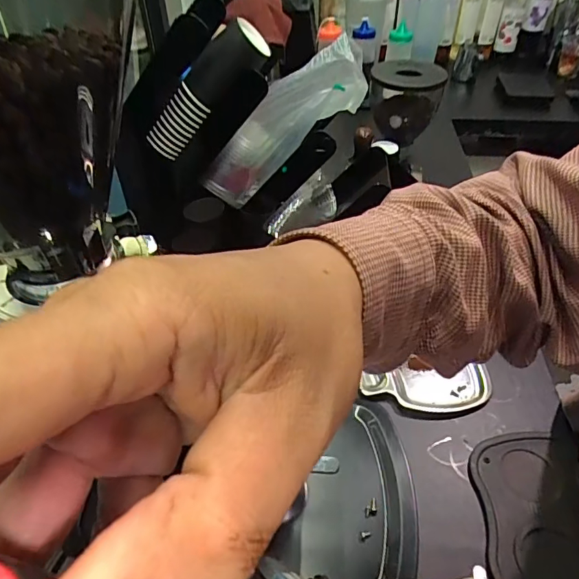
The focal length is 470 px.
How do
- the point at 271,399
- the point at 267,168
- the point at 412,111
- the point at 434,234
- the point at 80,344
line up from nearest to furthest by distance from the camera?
the point at 80,344
the point at 271,399
the point at 434,234
the point at 267,168
the point at 412,111

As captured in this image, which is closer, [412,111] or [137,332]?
[137,332]

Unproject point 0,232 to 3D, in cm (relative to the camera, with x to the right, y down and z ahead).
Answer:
(-15.2, -3.0, 24.7)

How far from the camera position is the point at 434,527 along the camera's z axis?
0.51m

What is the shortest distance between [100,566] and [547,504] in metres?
0.57

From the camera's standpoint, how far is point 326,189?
67.8cm

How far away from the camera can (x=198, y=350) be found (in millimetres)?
98

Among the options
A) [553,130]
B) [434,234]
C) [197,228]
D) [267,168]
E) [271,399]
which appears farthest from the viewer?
[553,130]

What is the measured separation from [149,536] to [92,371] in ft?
0.10

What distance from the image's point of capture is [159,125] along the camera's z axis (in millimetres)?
616

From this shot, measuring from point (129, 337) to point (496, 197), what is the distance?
26.7 centimetres

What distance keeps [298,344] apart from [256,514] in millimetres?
40

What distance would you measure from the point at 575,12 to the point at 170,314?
70.67 inches

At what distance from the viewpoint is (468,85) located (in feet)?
4.61

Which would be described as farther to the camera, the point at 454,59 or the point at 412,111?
the point at 454,59

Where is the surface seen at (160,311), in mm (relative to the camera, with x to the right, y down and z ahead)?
(-26, 4, 93)

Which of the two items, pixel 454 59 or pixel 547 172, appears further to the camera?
pixel 454 59

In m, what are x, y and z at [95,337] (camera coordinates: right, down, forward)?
(-0.034, 0.008, 0.083)

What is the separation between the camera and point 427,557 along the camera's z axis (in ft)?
1.60

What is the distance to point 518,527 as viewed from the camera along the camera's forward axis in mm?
502

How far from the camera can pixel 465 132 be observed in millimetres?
1271

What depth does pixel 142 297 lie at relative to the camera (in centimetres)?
9.3

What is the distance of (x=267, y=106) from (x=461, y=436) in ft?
1.53
